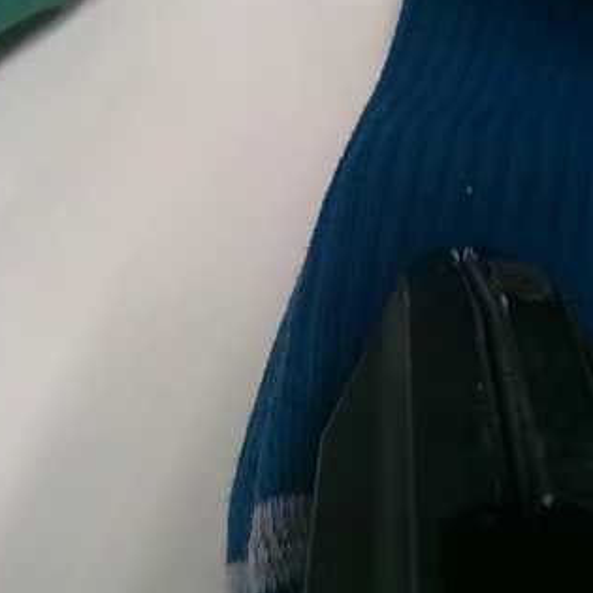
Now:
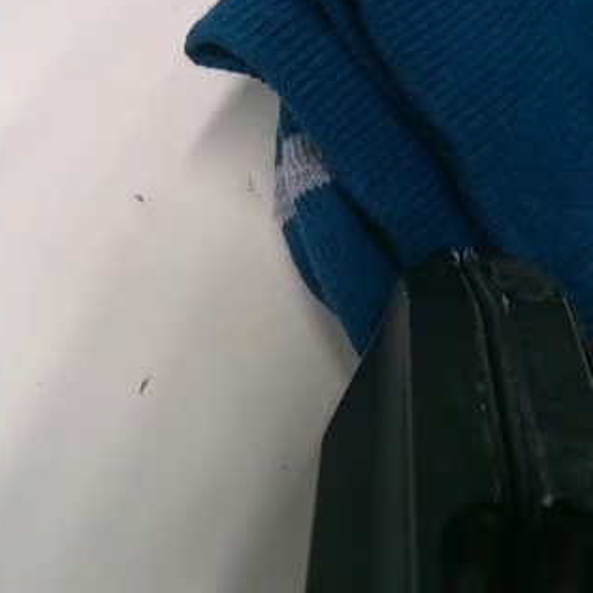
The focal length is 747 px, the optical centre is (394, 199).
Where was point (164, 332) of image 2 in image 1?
out of view
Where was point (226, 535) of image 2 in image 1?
out of view
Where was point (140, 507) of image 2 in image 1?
out of view
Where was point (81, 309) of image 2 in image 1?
out of view
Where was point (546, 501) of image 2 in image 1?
on the gripper
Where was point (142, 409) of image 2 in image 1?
out of view
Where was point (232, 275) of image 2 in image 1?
out of view
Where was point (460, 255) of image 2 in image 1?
on the gripper
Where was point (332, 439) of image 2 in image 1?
on the gripper
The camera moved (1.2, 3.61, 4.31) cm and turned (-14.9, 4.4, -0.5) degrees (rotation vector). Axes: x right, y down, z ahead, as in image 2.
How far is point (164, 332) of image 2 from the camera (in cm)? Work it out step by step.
In image 1: out of view, so can't triangulate
Depth by eye ≈ 10.5 cm
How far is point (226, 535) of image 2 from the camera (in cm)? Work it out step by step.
In image 1: out of view, so can't triangulate
Depth by eye ≈ 9.4 cm
